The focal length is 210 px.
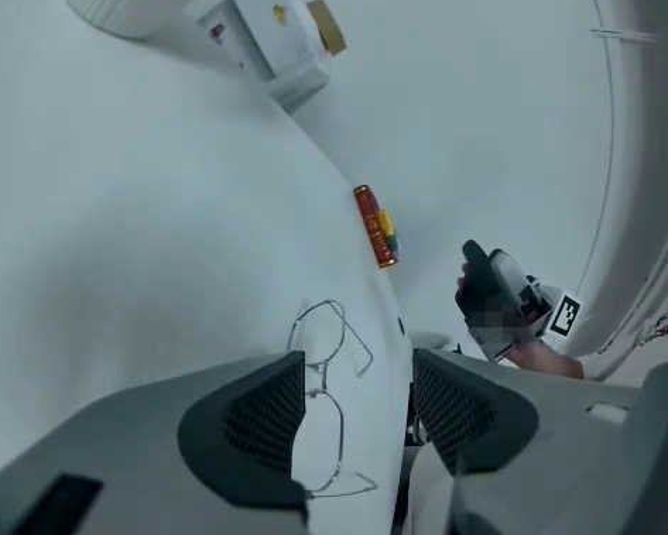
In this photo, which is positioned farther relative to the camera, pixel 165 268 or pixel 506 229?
pixel 506 229

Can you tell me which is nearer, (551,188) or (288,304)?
(288,304)

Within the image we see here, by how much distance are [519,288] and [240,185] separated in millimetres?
312

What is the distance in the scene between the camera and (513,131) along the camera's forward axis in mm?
581

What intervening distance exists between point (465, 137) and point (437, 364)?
90.4cm

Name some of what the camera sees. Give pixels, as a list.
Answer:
- wire-rimmed glasses [318, 376]

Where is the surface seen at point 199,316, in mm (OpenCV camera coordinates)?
(-71, 27, 106)

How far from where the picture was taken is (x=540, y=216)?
0.803 meters

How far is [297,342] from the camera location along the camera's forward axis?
176 mm

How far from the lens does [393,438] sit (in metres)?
0.298

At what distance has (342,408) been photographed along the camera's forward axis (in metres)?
0.201

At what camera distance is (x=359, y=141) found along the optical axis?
0.702 meters

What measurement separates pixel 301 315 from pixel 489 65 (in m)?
0.988

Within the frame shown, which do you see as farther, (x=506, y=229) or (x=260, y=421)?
(x=506, y=229)

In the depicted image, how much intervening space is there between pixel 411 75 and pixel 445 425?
87.6 cm

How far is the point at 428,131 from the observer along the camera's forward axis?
647 mm

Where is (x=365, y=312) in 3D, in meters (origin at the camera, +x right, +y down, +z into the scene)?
(0.054, 0.081, 0.376)

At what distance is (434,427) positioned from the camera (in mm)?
77
